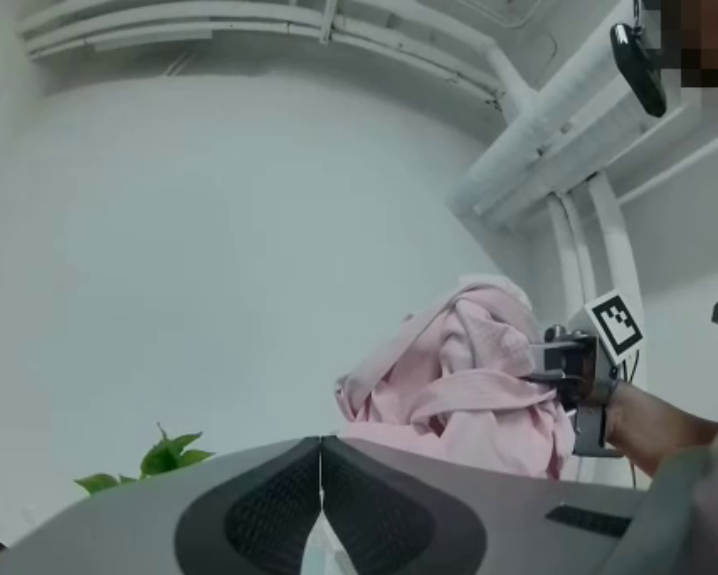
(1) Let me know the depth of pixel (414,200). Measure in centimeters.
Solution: About 111 cm from the camera.
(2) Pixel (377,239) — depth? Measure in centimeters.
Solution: Close to 99 cm.
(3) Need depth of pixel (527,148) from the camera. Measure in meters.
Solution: Roughly 0.79 m from the viewpoint.
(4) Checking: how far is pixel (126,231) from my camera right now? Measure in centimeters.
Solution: Approximately 69 cm.
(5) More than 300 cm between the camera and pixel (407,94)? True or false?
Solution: false
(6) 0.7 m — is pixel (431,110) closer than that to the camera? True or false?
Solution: false
